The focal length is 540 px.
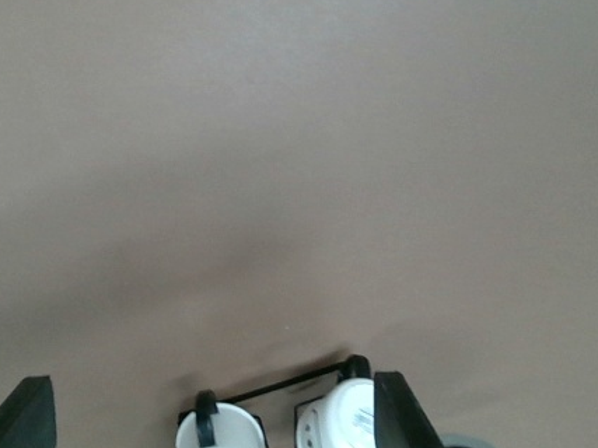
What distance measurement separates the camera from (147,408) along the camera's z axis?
65.8 cm

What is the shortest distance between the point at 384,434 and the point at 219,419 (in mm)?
474

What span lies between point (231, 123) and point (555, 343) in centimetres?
48.1

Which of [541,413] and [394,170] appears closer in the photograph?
[394,170]

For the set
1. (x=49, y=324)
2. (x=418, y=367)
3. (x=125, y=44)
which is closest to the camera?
(x=125, y=44)

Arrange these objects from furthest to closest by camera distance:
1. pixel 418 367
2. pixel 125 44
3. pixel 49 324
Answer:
pixel 418 367 → pixel 49 324 → pixel 125 44

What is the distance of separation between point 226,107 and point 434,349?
0.386 metres

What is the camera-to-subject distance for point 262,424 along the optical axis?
2.228 feet

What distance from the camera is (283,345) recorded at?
0.661m

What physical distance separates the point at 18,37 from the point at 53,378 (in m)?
0.394

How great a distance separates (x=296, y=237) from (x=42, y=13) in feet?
1.202

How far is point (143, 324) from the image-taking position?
631mm

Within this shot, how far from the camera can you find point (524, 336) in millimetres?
699

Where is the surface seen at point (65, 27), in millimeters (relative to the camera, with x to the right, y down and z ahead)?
(-246, -207, 536)

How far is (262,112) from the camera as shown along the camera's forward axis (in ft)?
1.927

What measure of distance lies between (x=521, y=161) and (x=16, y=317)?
2.004 feet

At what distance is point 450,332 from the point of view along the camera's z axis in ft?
2.246

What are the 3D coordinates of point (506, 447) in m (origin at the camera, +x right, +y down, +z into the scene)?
(0.263, 0.284, 0.736)

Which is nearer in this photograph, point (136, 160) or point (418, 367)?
point (136, 160)

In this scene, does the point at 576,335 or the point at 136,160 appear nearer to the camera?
the point at 136,160

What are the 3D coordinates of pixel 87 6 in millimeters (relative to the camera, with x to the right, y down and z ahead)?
(-221, -228, 534)

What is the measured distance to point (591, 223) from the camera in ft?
2.207

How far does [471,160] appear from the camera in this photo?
633mm
